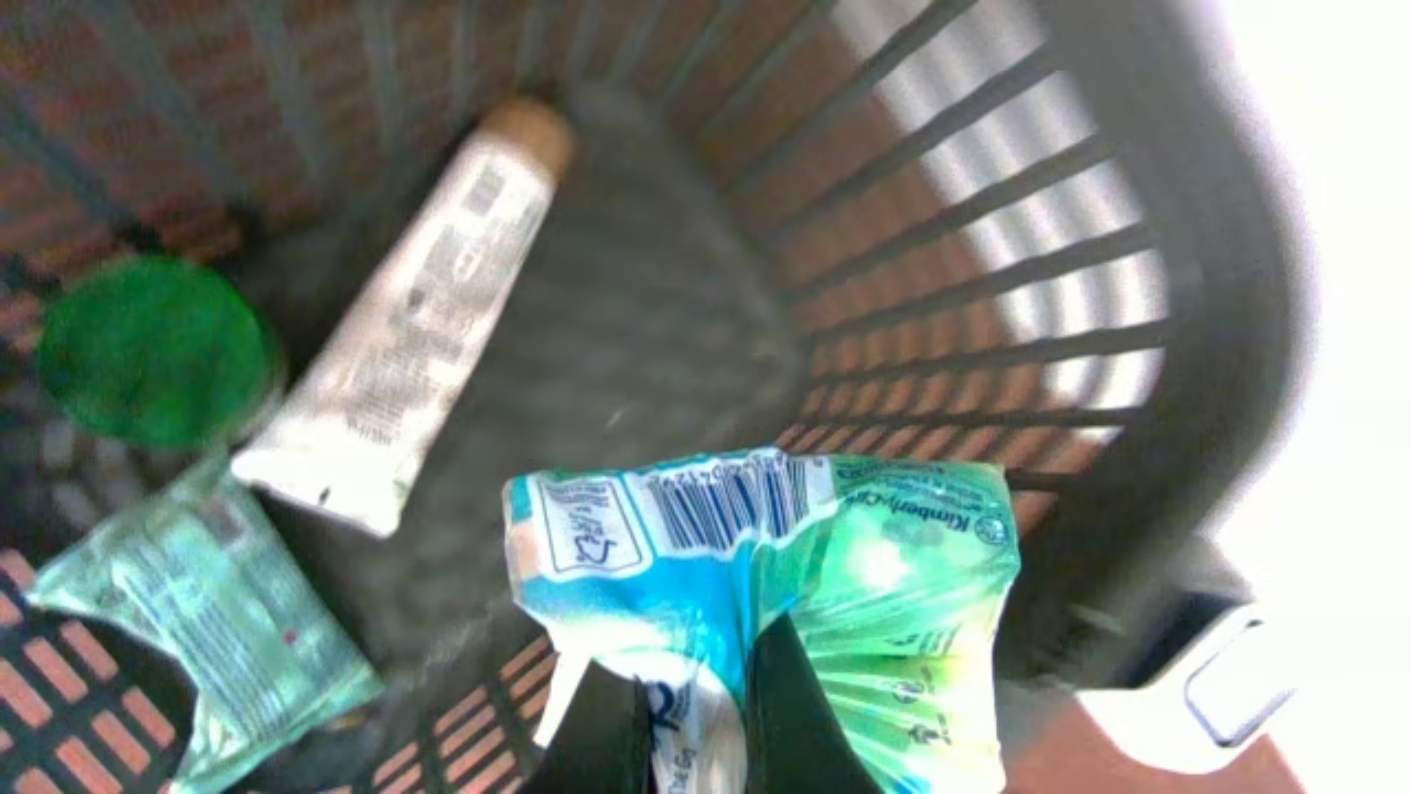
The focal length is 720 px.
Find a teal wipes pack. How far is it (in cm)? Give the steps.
Pixel: (184, 572)
Endpoints: (117, 515), (278, 747)
Size in the image = √((278 − 117)² + (747 − 515)²) = 282 px
Real size ≈ 11.5 cm
Depth = focal length × real size ÷ size in the image = 720 × 11.5 ÷ 282 = 29.4 cm
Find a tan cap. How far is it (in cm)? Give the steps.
Pixel: (521, 120)
Endpoints: (496, 108), (571, 155)
Size in the image = √((571 − 496)² + (155 − 108)²) = 89 px
Real size ≈ 4.2 cm
Depth = focal length × real size ÷ size in the image = 720 × 4.2 ÷ 89 = 34.0 cm
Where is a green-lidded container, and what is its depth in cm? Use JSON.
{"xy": [159, 349], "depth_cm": 24.8}
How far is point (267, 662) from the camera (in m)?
0.288
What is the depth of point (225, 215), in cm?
29.4
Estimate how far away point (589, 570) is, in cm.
8.0
